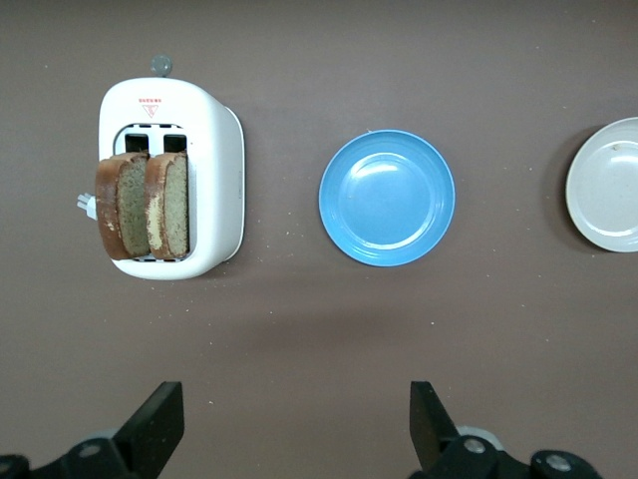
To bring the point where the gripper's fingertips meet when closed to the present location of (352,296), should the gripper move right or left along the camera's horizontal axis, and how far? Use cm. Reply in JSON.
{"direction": "right", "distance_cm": 5.7}

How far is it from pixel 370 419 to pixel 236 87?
561 mm

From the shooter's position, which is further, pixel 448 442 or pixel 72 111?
pixel 72 111

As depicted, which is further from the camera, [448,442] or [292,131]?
[292,131]

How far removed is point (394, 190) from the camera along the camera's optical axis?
578 mm

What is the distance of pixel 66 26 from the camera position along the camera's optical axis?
0.545 m

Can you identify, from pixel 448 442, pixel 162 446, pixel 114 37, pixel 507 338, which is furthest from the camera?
pixel 507 338

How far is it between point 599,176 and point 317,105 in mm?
431

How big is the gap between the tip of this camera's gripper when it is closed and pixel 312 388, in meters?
0.493

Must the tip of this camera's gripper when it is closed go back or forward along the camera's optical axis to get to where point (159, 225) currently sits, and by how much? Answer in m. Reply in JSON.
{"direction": "forward", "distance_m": 0.192}

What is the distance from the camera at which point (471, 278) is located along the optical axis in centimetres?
60.5

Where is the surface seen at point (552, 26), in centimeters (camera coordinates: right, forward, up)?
(33.3, 55.4, 31.5)

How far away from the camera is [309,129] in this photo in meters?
0.570

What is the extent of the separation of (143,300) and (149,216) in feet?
0.984

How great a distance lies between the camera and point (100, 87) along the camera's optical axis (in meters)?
0.557

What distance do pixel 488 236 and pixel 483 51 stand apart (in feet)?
0.891

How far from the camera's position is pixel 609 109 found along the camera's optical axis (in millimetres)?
571

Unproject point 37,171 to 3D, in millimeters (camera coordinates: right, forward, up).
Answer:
(-427, 572, 109)

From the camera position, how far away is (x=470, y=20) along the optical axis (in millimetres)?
552

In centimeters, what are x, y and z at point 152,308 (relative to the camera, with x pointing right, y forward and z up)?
(-26.8, 60.4, -10.2)

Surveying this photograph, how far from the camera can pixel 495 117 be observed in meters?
0.571

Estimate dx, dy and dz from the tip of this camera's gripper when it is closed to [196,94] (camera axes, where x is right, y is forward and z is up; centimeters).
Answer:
(-12.5, 24.8, 22.3)

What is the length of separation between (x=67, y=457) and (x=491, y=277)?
23.78 inches

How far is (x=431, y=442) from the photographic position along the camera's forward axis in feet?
0.388

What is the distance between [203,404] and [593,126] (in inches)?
29.34

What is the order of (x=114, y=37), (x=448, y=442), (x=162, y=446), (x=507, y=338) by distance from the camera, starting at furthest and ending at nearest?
(x=507, y=338) > (x=114, y=37) > (x=162, y=446) > (x=448, y=442)

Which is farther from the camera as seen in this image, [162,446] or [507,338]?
[507,338]
